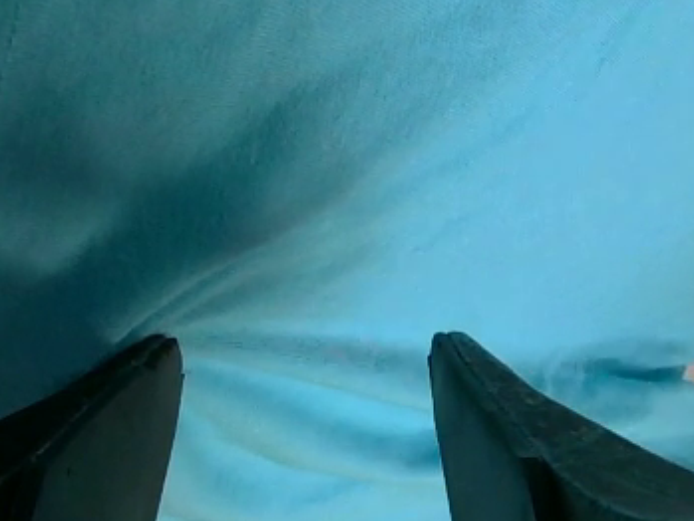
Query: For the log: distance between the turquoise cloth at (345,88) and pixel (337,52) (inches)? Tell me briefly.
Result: Looks like 0.3 in.
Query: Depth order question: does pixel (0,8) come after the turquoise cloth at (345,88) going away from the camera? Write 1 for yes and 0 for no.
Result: 0
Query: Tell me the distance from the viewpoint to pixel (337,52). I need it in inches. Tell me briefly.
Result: That's 5.2 in.
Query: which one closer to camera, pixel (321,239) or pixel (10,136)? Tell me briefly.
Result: Pixel (10,136) is in front.
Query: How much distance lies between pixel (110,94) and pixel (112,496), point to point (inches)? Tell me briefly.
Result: Straight line: 2.3 in.
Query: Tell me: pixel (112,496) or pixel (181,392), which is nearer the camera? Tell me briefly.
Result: Pixel (112,496), I think.
